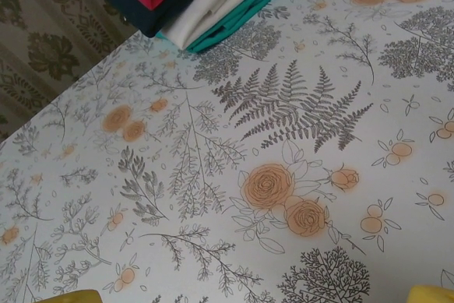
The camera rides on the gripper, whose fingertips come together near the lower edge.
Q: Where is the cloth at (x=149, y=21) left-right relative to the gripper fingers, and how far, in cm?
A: Left 10.2 centimeters
